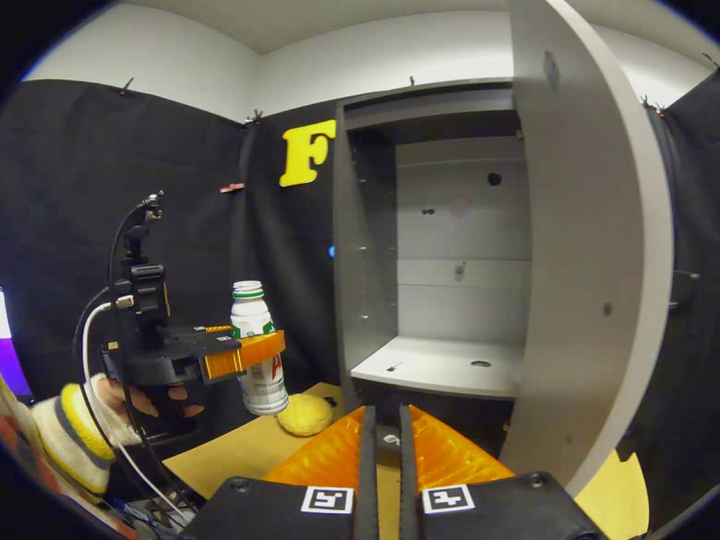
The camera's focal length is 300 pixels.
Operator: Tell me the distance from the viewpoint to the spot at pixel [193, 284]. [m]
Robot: 1.009
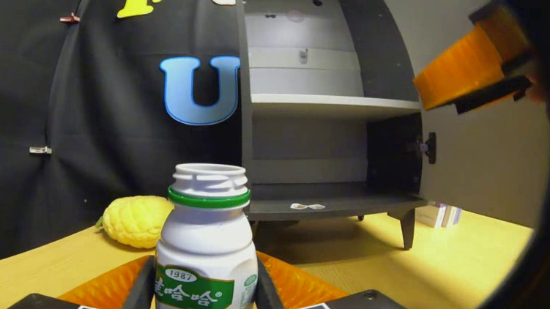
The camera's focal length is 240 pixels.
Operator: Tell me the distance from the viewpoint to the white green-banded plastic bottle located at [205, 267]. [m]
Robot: 0.090
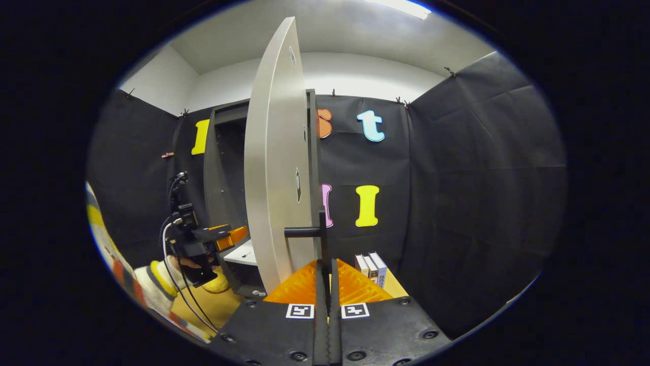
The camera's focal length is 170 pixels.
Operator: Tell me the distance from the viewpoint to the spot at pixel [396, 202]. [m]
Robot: 0.609
